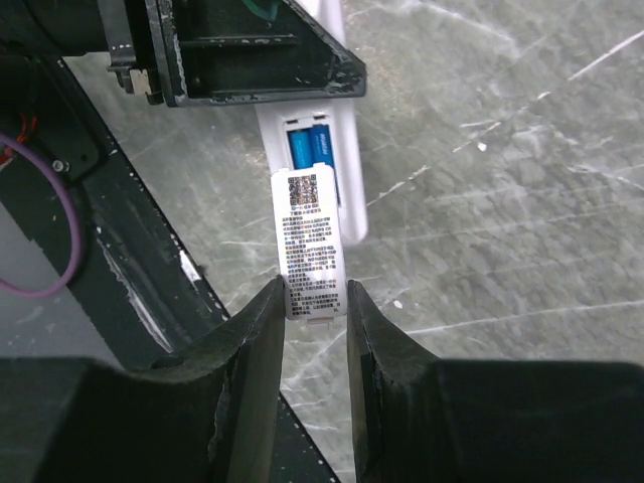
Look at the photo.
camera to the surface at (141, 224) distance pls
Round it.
35 cm
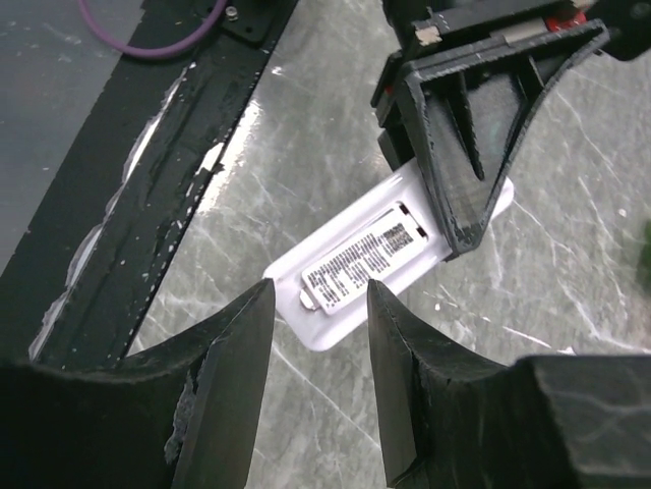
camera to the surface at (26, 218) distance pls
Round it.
34 cm
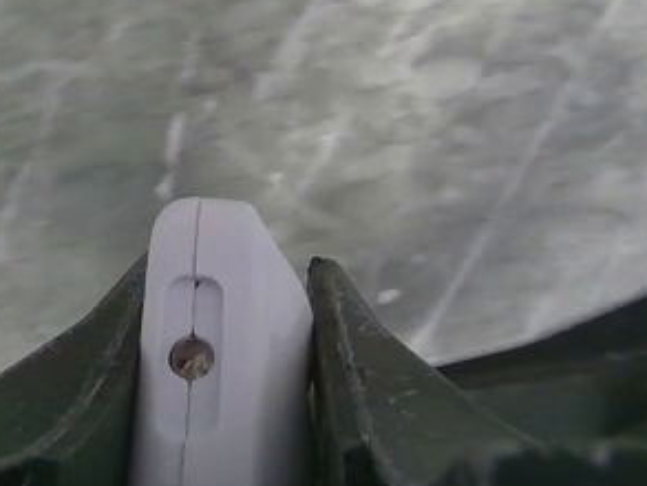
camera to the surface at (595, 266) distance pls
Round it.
34 cm
